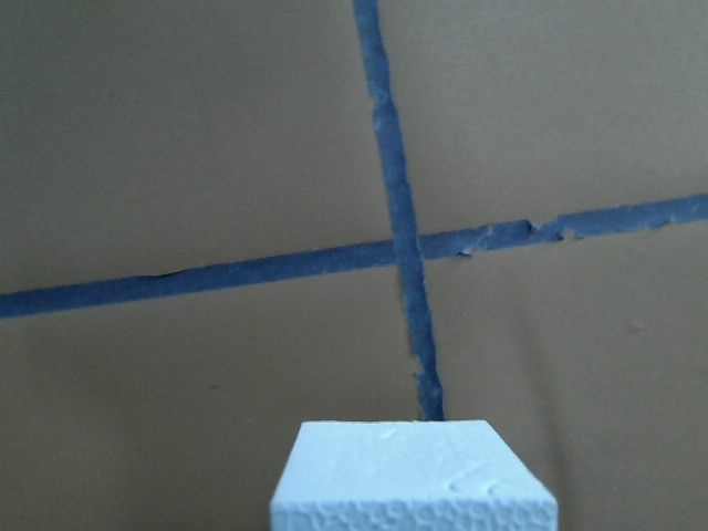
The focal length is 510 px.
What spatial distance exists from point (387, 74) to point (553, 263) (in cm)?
9.6

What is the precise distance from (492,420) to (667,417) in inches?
2.49

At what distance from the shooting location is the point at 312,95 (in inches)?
7.81

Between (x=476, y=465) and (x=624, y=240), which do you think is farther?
(x=624, y=240)

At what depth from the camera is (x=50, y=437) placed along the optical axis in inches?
7.68

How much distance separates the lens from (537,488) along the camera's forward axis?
4.64 inches

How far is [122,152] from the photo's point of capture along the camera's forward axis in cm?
20.1

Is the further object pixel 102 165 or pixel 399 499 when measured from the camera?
pixel 102 165

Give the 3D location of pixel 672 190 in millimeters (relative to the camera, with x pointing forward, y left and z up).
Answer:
(190, -118, 27)

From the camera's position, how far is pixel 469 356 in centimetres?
19.0

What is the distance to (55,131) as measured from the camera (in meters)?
0.202

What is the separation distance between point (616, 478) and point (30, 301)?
231 millimetres

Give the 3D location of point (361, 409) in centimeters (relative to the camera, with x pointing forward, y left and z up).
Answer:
(19.1, -0.2, -5.4)

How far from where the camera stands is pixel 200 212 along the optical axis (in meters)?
0.198

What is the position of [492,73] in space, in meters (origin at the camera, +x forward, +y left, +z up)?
(0.196, -0.053, 0.073)

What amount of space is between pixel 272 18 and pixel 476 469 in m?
0.177

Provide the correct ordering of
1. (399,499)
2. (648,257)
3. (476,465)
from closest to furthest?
(399,499), (476,465), (648,257)

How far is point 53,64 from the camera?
204 mm

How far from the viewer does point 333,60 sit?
7.83 inches

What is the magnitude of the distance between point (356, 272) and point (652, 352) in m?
0.112

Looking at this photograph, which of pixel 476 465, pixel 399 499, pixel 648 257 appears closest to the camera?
pixel 399 499

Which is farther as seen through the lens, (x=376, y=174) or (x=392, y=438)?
(x=376, y=174)

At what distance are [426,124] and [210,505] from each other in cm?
16.5
